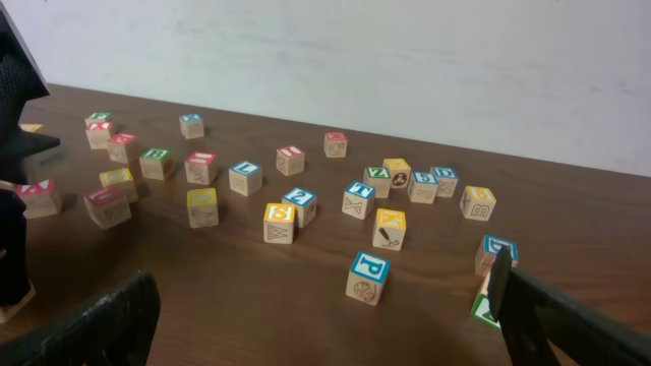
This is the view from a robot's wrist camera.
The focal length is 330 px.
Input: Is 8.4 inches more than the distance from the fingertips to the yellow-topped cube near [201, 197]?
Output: No.
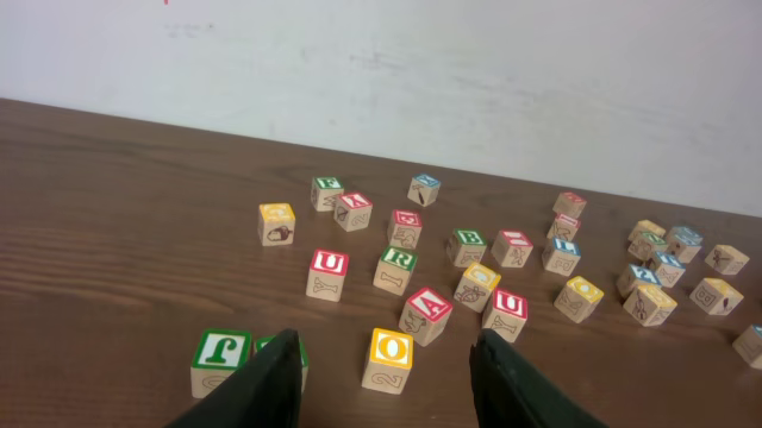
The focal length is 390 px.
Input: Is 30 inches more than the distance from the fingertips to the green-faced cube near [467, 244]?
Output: Yes.
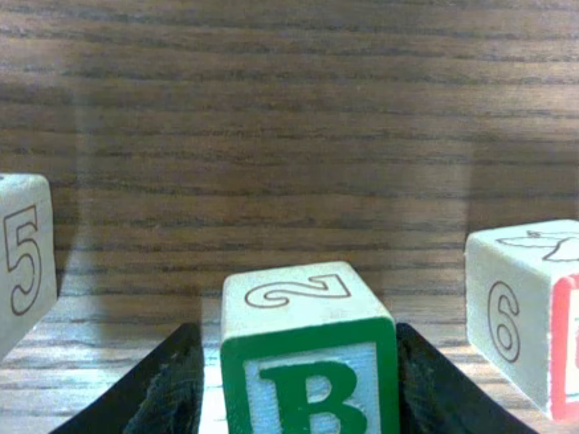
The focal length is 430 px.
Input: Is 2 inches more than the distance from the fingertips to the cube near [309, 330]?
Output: Yes.
